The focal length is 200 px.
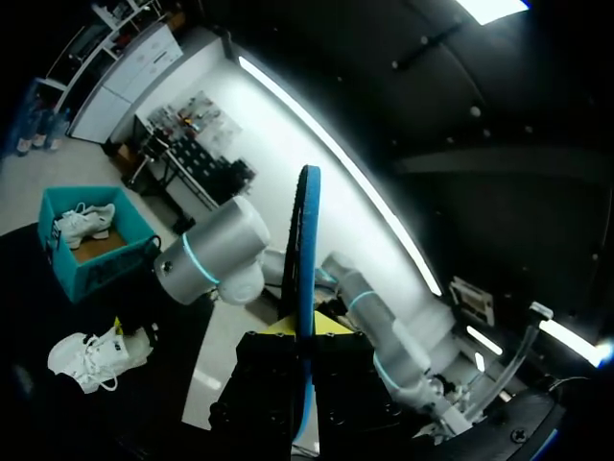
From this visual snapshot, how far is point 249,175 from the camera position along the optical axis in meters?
2.590

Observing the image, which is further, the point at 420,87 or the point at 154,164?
the point at 154,164

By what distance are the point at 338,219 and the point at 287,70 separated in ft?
8.690

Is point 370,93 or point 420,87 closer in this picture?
point 420,87

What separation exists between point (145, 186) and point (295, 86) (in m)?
2.800

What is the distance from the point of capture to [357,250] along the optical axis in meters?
3.512

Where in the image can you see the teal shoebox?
(91, 270)

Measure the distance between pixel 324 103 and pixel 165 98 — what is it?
2.704 meters

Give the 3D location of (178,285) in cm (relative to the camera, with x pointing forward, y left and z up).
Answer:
(25.1, 19.1, -7.4)

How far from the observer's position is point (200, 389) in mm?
985

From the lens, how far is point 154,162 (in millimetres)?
2539

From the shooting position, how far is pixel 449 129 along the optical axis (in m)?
1.624

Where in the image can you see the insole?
(305, 279)

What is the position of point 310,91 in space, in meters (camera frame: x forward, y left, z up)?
(2.566, -0.041, 2.225)

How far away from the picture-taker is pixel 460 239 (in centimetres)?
299.0

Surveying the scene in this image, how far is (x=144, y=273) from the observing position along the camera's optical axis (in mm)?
588

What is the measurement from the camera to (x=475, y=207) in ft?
7.087

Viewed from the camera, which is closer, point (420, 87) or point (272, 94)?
point (420, 87)

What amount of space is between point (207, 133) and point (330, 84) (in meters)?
2.035
